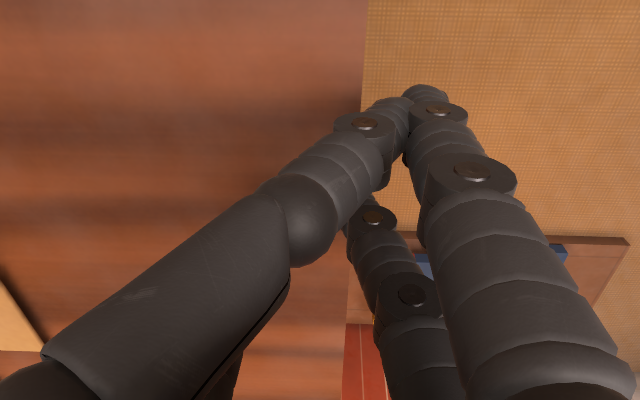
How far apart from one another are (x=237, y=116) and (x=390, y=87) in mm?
924

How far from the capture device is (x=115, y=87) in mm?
138

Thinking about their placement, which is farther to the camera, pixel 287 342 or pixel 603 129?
pixel 603 129

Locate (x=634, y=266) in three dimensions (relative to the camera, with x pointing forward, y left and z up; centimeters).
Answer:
(132.2, -105.6, -22.3)

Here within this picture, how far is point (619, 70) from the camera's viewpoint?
3.139ft

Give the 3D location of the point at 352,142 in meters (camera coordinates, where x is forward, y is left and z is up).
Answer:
(0.091, -0.008, 0.013)

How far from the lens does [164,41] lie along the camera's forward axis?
128mm

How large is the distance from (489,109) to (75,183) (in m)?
1.047

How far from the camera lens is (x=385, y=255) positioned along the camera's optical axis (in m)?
0.114

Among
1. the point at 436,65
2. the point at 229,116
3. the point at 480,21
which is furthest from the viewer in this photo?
the point at 436,65

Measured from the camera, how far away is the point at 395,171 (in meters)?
1.147

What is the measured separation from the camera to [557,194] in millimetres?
1170

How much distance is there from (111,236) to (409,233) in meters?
1.153

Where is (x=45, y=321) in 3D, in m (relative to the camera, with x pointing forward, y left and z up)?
(0.217, 0.151, -0.067)

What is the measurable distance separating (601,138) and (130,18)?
124.9cm

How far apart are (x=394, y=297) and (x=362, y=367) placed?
1368mm

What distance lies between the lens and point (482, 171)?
0.080 meters

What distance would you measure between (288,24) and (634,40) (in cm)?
113.1

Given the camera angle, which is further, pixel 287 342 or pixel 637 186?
pixel 637 186

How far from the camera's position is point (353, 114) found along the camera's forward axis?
0.105 meters

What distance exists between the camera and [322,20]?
0.122 meters

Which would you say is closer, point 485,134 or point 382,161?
point 382,161

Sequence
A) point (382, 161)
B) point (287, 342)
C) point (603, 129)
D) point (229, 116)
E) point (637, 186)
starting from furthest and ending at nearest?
point (637, 186) > point (603, 129) > point (287, 342) > point (229, 116) > point (382, 161)
